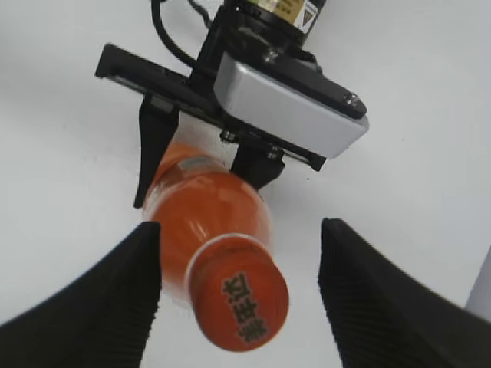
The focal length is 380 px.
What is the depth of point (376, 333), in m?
0.078
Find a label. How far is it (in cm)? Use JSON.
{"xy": [301, 13], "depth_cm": 20.5}
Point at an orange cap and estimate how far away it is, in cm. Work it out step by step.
Location: (238, 287)
Edge pixels: (207, 247), (266, 341)
Apparent size = √((266 - 207)² + (341 - 247)²) = 111 px
Real size ≈ 3.3 cm
Distance from the camera = focal length × real size / apparent size = 380 × 3.3 / 111 = 11.3 cm
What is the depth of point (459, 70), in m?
0.398
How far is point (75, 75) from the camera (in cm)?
30.0
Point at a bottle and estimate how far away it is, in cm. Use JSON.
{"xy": [219, 267], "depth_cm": 10.8}
